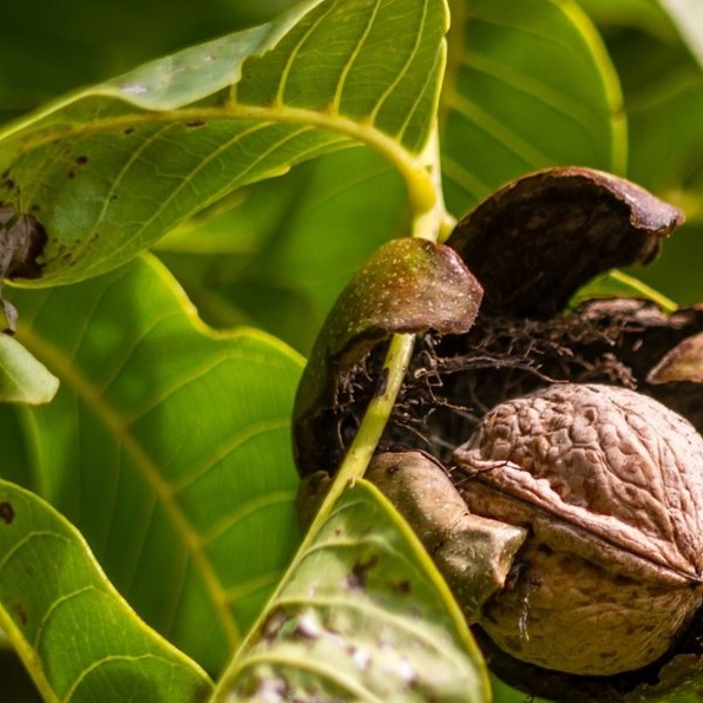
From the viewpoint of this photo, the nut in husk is 253 millimetres away.
